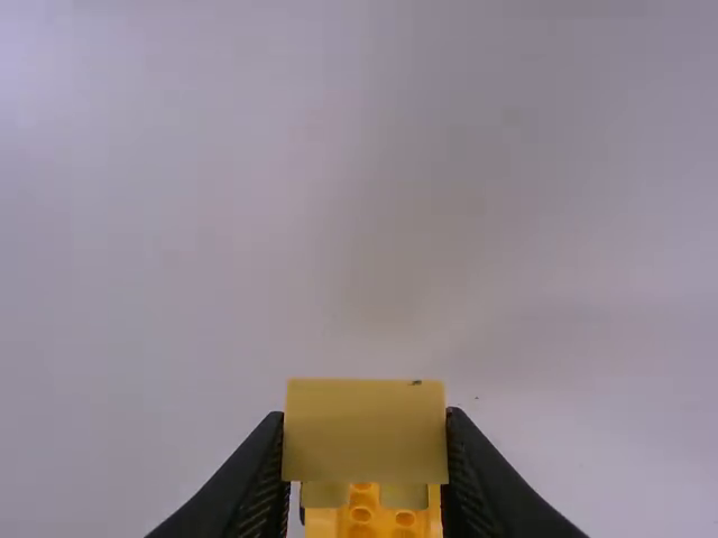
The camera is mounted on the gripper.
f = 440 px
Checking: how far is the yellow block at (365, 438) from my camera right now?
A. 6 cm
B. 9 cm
B. 9 cm

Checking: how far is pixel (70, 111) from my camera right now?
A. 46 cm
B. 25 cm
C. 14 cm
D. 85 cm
C. 14 cm

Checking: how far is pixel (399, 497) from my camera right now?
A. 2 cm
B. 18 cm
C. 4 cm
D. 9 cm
D. 9 cm

